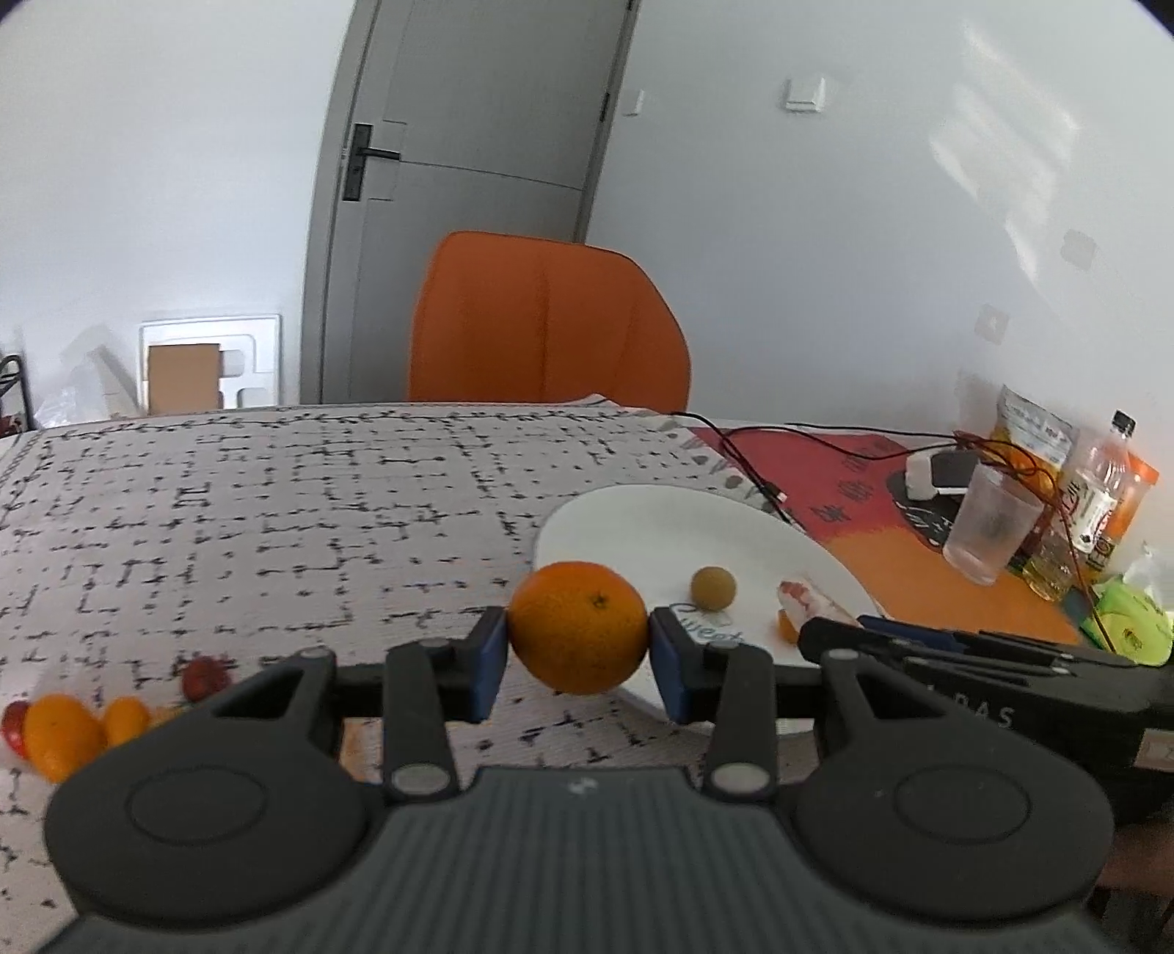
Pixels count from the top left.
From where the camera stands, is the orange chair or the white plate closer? the white plate
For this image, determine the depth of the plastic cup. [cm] 42.2 cm
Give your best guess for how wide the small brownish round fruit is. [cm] 2.9 cm
